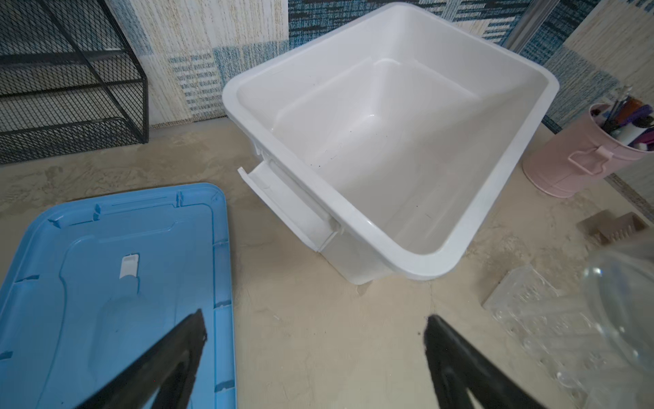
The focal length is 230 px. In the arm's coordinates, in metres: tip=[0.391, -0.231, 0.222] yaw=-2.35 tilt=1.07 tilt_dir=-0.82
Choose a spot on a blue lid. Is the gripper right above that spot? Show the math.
Blue lid: pixel (105, 283)
Where the gripper would land: (298, 352)
Gap right in the picture ≈ -0.234 m
Gap up in the picture ≈ 0.065 m
Picture right, in the arm's axes = (cos(yaw), sin(yaw)) = (cos(-2.35), sin(-2.35)) = (-0.703, -0.711)
Picture up, in the arm's axes = (-sin(yaw), cos(yaw)) = (0.711, -0.703)
Move = gap right · picture right + gap up · picture up = -0.234 · (-0.703, -0.711) + 0.065 · (0.711, -0.703) = (0.211, 0.121) m
Target = tip + move = (0.391, -0.231) + (0.211, 0.121) = (0.602, -0.110) m
Length of the move = √(0.211² + 0.121²) = 0.243 m
Lined up (within 0.02 m)? 0.243 ≥ 0.02, so no
